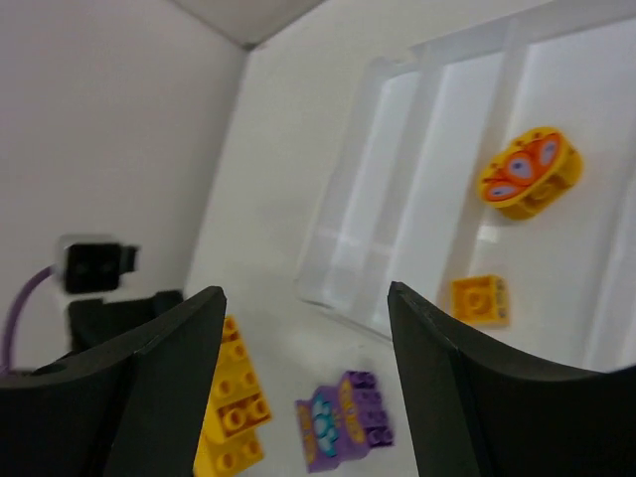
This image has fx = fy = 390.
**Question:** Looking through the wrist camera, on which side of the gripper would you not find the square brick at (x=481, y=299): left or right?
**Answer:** Left.

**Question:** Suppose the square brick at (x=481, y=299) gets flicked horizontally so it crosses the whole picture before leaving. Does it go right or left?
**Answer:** Left.

